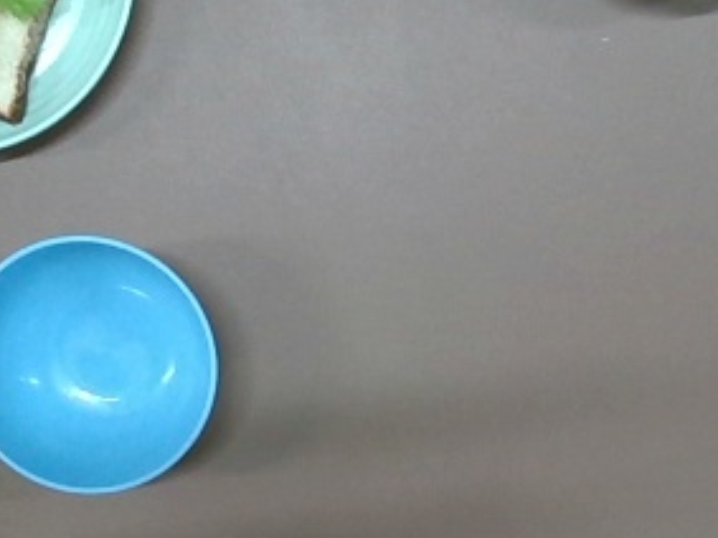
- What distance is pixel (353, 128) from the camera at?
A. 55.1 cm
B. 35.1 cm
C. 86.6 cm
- A
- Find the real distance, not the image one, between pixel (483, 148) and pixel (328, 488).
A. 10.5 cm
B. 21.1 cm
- B
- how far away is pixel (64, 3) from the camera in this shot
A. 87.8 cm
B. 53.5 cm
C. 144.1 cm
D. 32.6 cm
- B
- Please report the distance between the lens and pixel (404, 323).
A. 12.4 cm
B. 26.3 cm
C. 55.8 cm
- C
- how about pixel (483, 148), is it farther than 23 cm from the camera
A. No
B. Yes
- B
